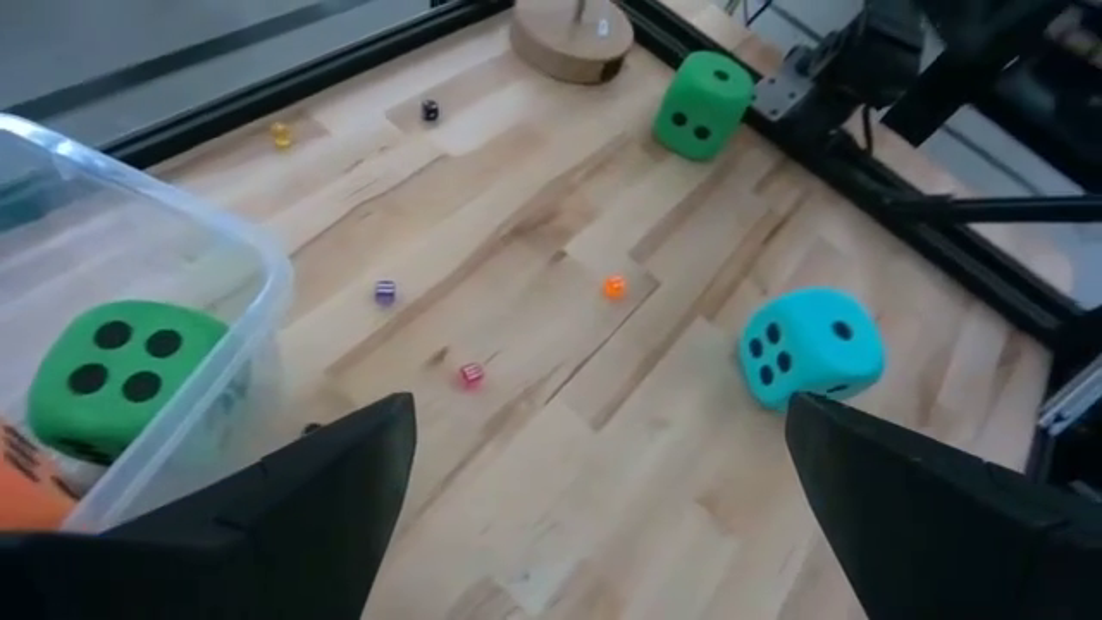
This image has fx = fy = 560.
Edge to edge, how wide is the green die located at (710,93) (meters)?
Answer: ~0.080m
If I drew a straight line from the green die located at (710,93) to the teal die located at (810,343), how long would it be (meters)?
Answer: ~0.275m
which one is more distant the tiny purple die located at (384,286) or the green die located at (710,93)
Answer: The green die
What's the camera's distance to the teal die located at (810,343) (meters)?
Answer: ~0.421m
